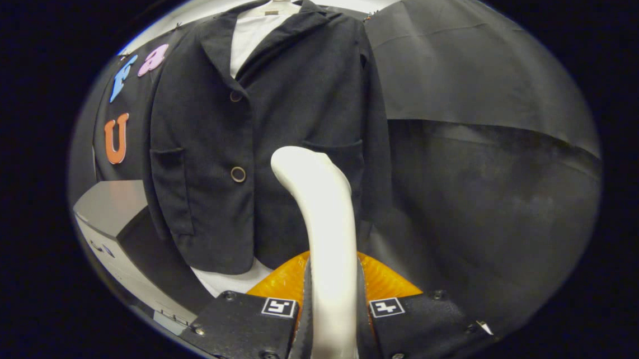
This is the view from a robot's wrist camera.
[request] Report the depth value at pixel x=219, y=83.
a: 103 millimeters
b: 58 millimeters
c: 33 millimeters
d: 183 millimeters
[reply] d
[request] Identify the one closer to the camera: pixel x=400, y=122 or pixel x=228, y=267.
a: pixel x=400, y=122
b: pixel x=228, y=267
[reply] b
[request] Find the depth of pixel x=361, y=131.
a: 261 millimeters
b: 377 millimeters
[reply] a
